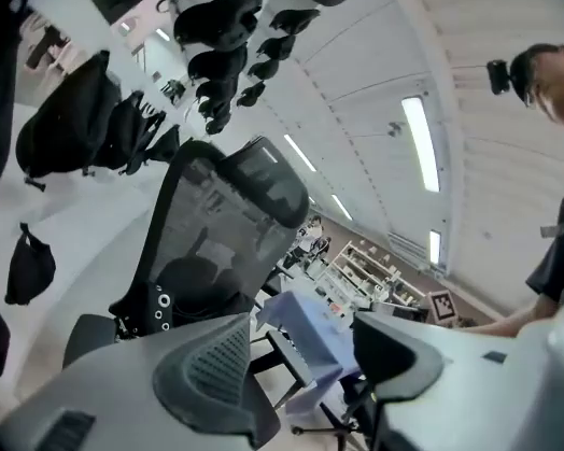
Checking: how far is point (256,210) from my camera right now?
about 57 centimetres
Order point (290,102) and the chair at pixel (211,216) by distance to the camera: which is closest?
the chair at pixel (211,216)
